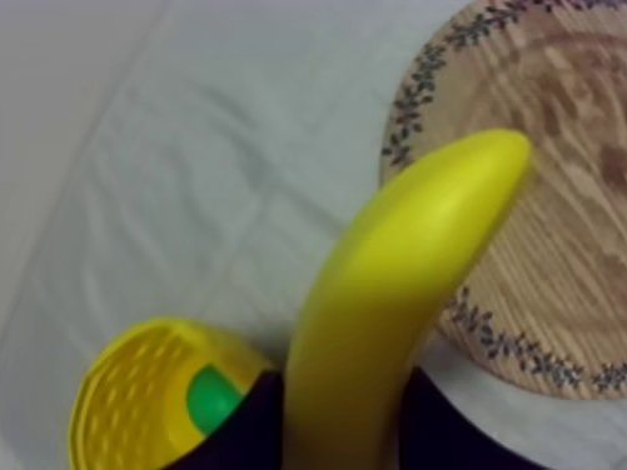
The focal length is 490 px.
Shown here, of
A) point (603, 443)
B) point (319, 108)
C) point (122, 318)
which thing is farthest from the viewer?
point (122, 318)

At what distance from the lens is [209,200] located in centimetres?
42.3

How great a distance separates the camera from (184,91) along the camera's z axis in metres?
0.44

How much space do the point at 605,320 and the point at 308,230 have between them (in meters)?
0.24

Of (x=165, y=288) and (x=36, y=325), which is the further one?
(x=36, y=325)

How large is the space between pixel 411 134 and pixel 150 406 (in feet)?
0.98

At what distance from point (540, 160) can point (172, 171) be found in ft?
1.05

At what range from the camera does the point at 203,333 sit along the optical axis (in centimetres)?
32.1

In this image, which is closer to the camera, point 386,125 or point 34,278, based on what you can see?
point 386,125

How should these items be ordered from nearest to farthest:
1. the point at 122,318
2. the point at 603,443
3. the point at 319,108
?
the point at 603,443
the point at 319,108
the point at 122,318

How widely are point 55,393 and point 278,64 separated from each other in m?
0.44

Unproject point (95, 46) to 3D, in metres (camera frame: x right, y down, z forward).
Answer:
(-0.204, -0.176, 0.396)

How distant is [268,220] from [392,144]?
0.392 ft

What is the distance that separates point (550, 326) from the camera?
1.019 ft

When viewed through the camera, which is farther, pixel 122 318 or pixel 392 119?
pixel 122 318

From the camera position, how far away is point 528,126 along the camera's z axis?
323 millimetres

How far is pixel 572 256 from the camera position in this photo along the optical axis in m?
0.31

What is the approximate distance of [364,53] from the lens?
374 millimetres

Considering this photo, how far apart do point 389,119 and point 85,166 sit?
1.035 feet

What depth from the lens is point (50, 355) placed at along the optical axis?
498 millimetres

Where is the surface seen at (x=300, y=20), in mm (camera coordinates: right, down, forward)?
(-12, -188, 395)

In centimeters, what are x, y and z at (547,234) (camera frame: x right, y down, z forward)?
(16.6, -0.1, 31.6)

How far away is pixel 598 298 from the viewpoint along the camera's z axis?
300 mm
